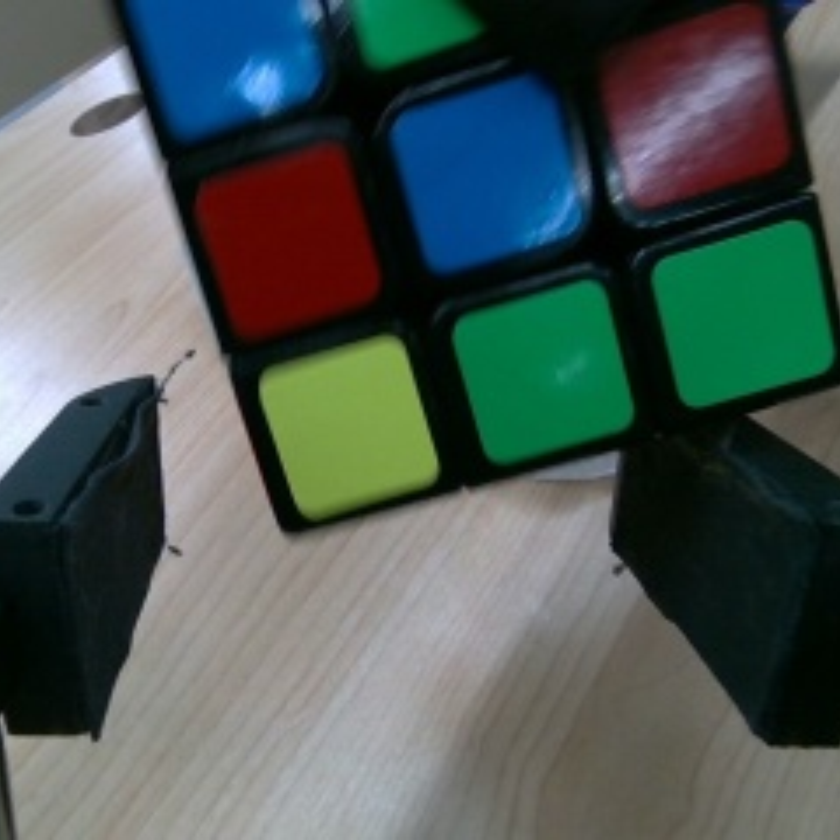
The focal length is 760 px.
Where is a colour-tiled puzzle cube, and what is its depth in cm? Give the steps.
Pixel: (512, 260)
Edges: (198, 268), (795, 115)
Apparent span = √((795 - 198)² + (268 - 115)²) = 616 px
Real span ≈ 6.3 cm
Depth = focal length · real span / apparent span = 760 · 6.3 / 616 = 7.8 cm
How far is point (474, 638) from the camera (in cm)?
16.2
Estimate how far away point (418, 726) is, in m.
0.152
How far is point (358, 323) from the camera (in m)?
0.086
